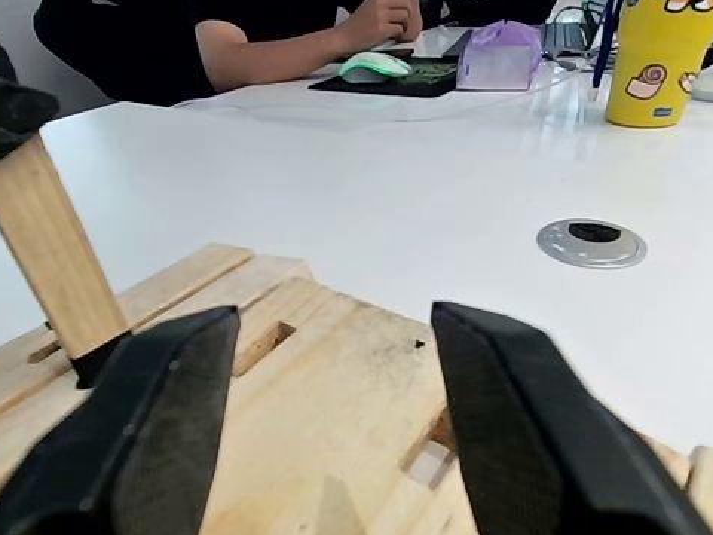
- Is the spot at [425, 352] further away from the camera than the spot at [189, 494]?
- Yes
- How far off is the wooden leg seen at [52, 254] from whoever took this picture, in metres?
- Around 0.159 metres
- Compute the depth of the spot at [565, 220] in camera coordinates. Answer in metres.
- Around 0.313 metres
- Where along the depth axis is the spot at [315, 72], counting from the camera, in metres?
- Around 0.891 metres
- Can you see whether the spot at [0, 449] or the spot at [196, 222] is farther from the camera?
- The spot at [196, 222]
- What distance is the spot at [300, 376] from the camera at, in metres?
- Around 0.170 metres
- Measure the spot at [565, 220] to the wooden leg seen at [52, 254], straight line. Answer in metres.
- Around 0.293 metres
